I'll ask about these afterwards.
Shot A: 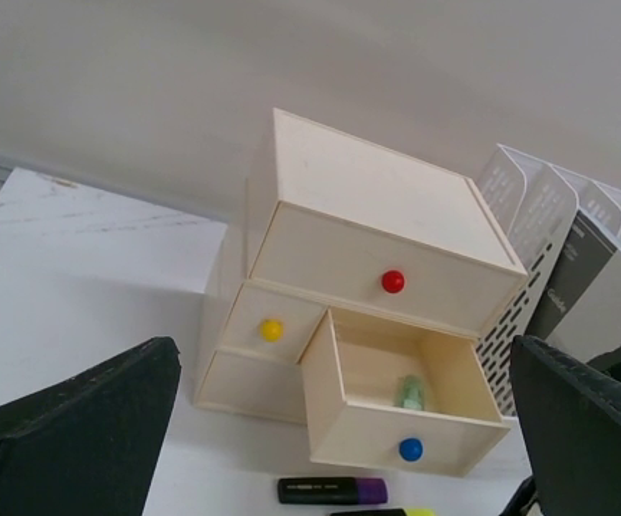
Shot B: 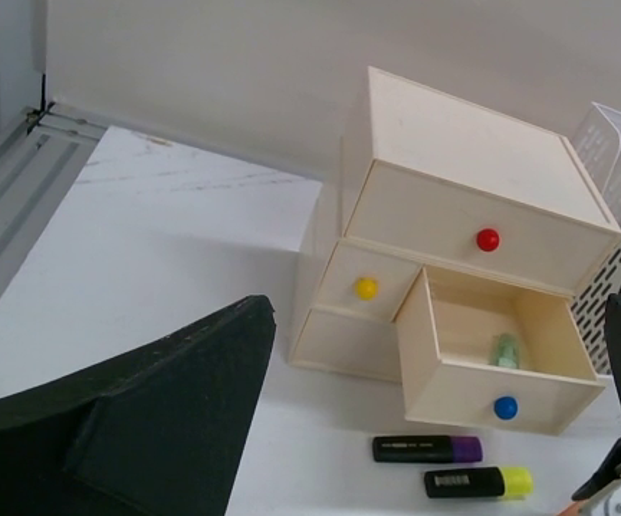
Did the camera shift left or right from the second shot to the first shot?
right
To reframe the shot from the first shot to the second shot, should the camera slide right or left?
left
